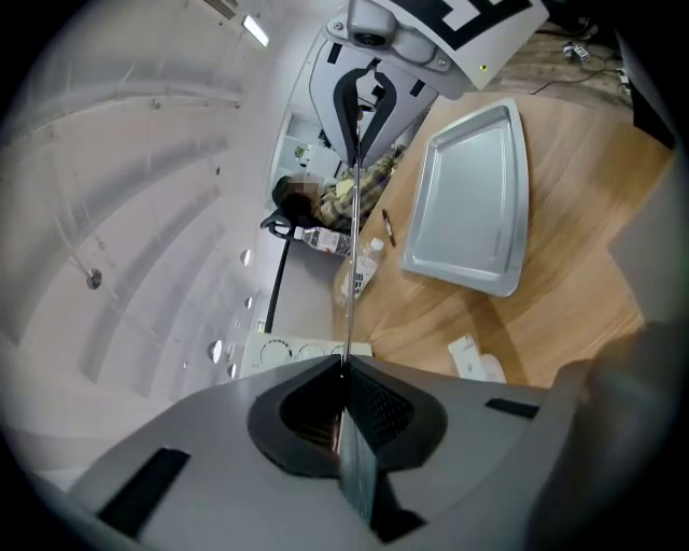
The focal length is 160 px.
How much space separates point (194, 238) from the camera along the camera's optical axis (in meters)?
3.352

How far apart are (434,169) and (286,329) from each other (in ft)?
2.088

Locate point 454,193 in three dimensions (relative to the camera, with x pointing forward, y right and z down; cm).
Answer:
(22.9, 19.6, -14.4)

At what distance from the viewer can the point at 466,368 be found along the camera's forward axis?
0.405 feet

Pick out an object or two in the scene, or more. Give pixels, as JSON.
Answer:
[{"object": "thin wire", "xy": [352, 268]}]

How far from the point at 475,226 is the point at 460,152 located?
0.529 feet

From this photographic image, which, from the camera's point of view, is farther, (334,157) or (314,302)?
(334,157)

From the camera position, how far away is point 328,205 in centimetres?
79.6

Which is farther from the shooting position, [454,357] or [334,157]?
[334,157]

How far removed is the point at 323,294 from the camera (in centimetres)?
71.2

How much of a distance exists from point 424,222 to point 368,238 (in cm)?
23.1

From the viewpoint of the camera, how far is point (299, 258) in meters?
0.800

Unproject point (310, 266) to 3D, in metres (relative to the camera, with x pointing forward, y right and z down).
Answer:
(0.794, -0.150, -0.049)

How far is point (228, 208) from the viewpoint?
4.533 meters

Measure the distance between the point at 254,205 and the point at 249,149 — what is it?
1749 millimetres

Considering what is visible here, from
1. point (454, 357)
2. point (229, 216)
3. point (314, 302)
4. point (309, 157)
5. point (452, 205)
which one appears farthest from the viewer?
point (229, 216)

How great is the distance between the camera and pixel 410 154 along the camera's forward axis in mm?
360

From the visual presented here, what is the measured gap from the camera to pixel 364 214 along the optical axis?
2.339ft
